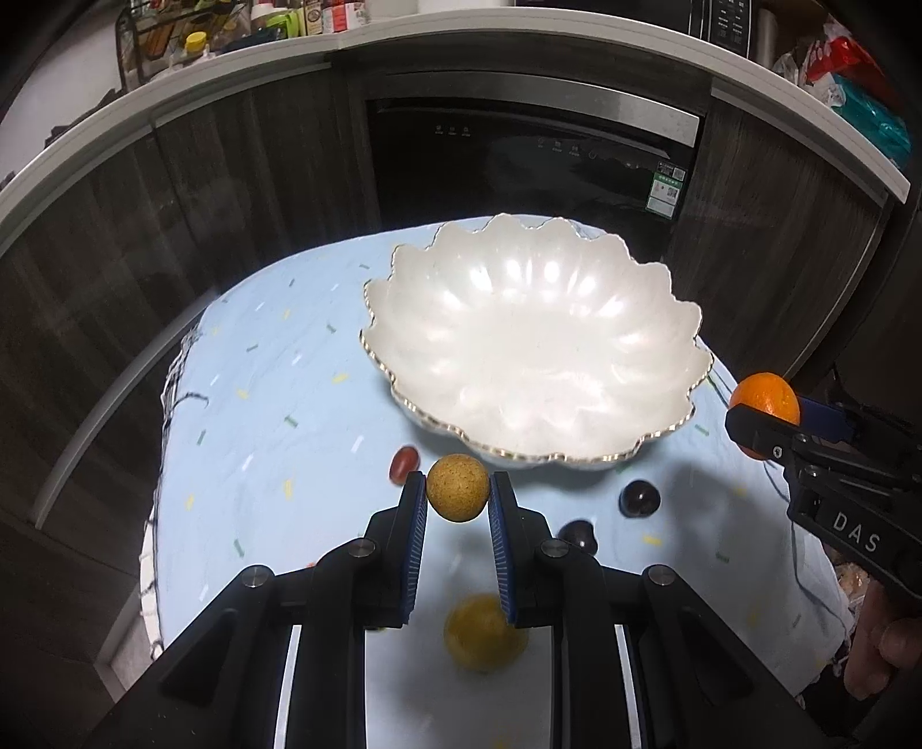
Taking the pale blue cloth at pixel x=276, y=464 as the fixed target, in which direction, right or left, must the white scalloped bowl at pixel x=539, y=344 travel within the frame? left
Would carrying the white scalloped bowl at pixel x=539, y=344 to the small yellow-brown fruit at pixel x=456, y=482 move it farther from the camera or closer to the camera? closer
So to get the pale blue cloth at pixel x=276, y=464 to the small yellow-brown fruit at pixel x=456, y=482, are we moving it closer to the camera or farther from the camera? closer
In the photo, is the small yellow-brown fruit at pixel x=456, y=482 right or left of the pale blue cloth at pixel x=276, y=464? right
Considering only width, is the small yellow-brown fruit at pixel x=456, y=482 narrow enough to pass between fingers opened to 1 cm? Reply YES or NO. NO
